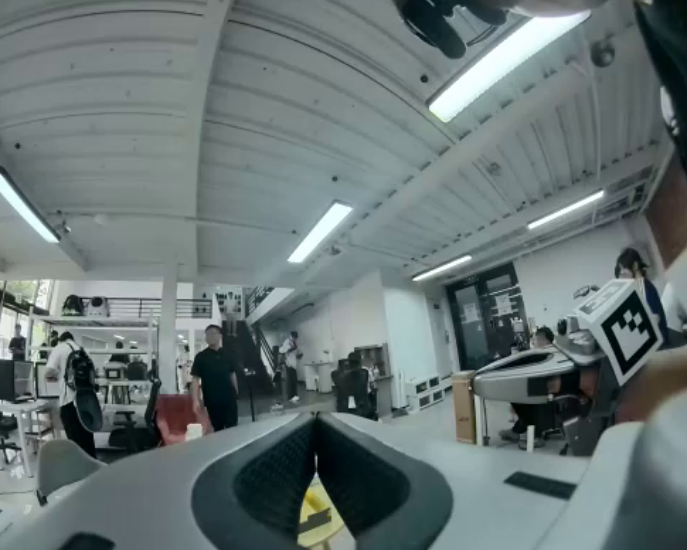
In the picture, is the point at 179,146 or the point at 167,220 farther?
the point at 167,220

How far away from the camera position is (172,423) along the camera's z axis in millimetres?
1708

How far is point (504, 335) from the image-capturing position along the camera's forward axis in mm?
4389

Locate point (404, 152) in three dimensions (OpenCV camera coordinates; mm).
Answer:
(581, -1144, 1902)

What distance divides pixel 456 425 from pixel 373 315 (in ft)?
8.731

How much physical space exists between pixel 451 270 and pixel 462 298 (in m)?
1.058

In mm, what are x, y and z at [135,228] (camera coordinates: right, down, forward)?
(-2552, -677, 1960)

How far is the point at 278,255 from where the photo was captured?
342.0 cm

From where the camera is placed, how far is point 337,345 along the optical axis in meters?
4.872

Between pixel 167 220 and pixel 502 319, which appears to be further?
pixel 502 319

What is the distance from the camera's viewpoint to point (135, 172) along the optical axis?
53.01 inches

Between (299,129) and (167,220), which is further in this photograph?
(167,220)

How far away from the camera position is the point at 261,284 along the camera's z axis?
3.754 metres

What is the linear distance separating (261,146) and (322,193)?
2.728 feet

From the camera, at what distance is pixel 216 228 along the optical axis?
7.982ft

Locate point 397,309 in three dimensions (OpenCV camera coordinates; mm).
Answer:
(1083, 677, 4237)

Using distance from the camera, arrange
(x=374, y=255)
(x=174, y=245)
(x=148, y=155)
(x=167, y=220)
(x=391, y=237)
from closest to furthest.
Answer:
(x=148, y=155) → (x=167, y=220) → (x=174, y=245) → (x=391, y=237) → (x=374, y=255)

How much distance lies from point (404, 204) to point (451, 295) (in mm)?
4084

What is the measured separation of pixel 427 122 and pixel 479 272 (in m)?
4.536

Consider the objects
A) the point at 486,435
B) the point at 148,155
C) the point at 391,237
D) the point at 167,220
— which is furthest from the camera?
the point at 391,237

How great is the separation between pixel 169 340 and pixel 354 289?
3680mm

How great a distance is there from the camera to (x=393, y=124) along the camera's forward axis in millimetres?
1610

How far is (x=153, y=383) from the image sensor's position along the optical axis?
1.641m
